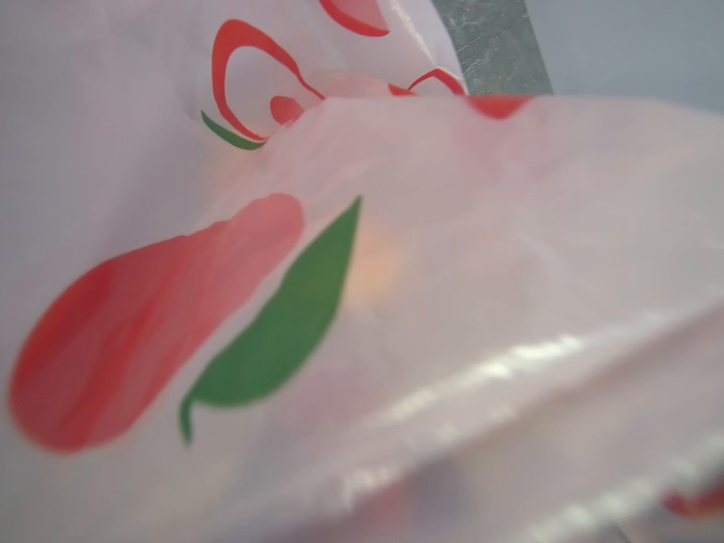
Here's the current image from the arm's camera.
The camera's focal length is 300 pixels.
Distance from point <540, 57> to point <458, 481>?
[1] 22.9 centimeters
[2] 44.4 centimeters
[2]

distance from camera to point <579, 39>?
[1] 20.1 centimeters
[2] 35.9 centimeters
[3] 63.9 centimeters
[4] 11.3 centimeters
[2]

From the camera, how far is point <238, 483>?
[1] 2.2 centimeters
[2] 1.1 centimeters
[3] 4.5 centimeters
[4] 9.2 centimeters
[4]

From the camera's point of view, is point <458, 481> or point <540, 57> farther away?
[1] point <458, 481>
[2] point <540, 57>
[2]

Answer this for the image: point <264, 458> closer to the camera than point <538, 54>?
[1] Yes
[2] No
[1]

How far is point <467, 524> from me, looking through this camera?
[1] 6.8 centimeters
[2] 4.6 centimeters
[1]

